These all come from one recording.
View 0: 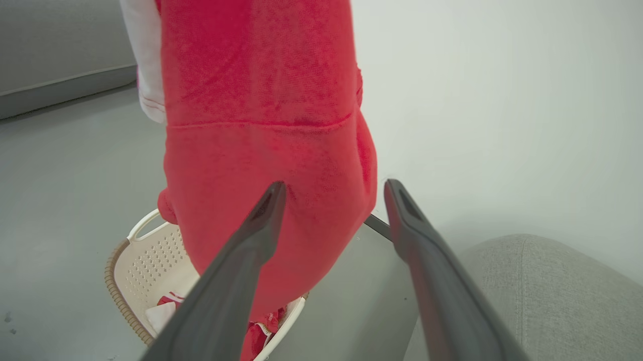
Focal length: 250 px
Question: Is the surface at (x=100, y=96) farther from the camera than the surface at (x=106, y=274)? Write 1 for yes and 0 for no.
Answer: 1

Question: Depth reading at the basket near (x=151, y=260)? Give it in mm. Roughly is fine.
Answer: It's about 453 mm away.

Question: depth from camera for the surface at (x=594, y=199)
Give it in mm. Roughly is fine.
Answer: It's 384 mm away.

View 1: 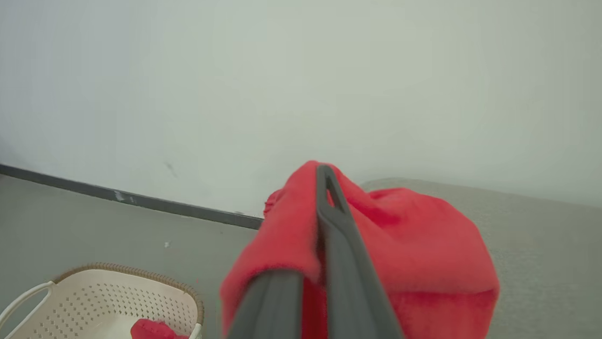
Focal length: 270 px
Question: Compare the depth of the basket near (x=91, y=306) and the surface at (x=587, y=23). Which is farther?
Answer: Farther: the basket near (x=91, y=306)

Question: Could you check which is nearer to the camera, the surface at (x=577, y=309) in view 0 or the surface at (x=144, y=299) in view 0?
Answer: That would be the surface at (x=577, y=309) in view 0.

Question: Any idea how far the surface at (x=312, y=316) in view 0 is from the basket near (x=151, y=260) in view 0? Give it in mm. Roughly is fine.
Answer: Roughly 333 mm.

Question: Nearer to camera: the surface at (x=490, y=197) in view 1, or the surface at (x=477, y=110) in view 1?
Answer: The surface at (x=490, y=197) in view 1, I think.

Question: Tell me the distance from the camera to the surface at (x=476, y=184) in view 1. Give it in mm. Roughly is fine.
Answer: I'd estimate 532 mm.

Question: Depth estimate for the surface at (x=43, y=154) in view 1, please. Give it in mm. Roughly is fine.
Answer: About 806 mm from the camera.

